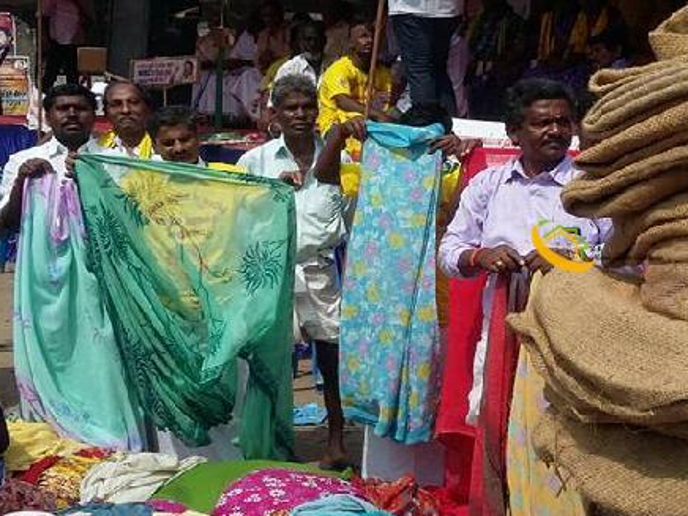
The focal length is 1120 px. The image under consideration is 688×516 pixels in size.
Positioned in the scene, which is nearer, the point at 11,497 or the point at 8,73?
the point at 11,497

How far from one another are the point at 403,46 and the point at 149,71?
3.70 metres

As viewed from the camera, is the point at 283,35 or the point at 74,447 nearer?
the point at 74,447

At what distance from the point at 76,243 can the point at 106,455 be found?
3.17 ft

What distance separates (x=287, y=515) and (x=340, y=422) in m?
1.53

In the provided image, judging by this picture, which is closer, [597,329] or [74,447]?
[597,329]

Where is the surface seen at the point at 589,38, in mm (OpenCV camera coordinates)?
(1901, -1699, 8609)

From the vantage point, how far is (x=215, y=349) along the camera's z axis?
16.1 feet

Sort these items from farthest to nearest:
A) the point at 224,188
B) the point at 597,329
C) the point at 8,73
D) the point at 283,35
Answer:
the point at 8,73 > the point at 283,35 > the point at 224,188 > the point at 597,329

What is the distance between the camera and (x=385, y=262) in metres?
4.66

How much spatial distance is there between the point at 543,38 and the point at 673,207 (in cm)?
788

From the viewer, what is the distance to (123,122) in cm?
562

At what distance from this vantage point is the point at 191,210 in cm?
505

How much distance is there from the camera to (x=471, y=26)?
9.68 metres

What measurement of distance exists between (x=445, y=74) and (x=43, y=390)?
3038 mm

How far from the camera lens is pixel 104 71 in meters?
10.3

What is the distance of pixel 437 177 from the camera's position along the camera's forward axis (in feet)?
15.2

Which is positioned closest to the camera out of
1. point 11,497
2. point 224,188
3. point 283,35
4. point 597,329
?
point 597,329

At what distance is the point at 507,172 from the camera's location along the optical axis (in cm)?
412

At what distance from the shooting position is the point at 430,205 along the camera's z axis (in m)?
4.62

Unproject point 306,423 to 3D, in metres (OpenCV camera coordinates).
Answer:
(-0.21, 0.93, 6.33)

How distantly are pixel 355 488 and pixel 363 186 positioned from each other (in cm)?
126

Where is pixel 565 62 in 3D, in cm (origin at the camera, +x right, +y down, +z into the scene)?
(176, -155, 881)
